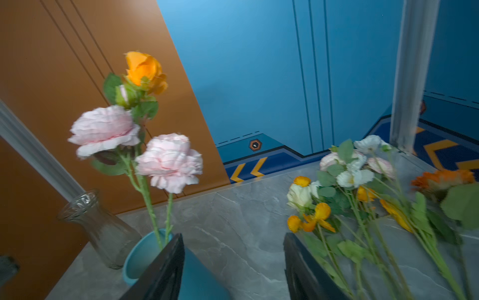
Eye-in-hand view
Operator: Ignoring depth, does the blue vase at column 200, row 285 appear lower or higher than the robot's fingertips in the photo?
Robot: The blue vase at column 200, row 285 is lower in the photo.
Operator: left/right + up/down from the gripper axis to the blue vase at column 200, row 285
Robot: The sideways and vertical offset from the gripper's axis to the blue vase at column 200, row 285 is 4.9 cm to the left and 21.0 cm down.
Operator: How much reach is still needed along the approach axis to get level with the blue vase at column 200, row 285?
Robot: In the gripper's forward direction, the gap from the tips to the blue vase at column 200, row 285 measures 7.9 cm.
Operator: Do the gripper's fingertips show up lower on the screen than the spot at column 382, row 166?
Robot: Yes.
